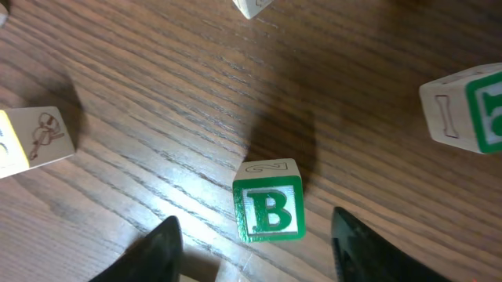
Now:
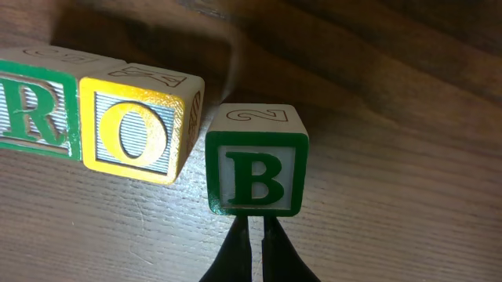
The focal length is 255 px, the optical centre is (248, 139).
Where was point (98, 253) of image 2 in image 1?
out of view
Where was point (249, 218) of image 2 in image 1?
on the gripper
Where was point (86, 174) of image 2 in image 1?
out of view
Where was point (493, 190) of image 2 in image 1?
out of view
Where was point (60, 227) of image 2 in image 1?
out of view
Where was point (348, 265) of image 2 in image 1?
out of view
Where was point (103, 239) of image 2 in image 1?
out of view
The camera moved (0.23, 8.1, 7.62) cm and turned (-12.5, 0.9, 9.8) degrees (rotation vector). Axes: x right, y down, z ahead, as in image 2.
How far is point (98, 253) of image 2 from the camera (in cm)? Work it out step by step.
Same point in image 1: out of view, so can't triangulate
Depth ≈ 13.5 cm
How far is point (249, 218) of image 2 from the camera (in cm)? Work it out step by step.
Same point in image 1: it moves with the camera, so can't triangulate
Depth ≈ 8.7 cm
